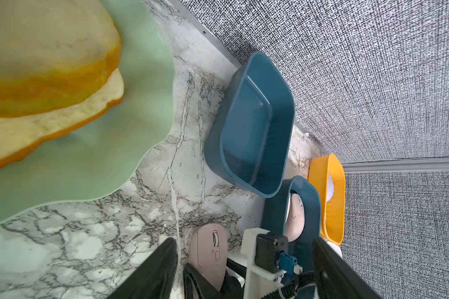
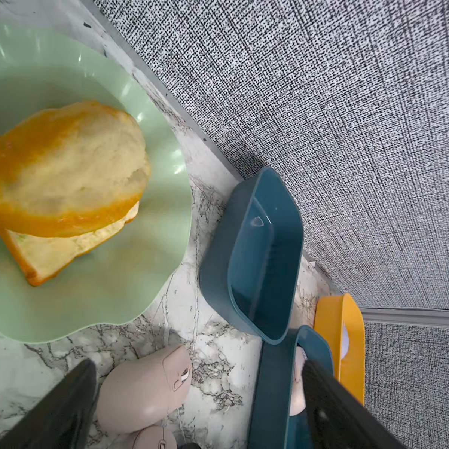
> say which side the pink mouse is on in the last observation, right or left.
left
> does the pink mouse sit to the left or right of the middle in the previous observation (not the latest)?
right
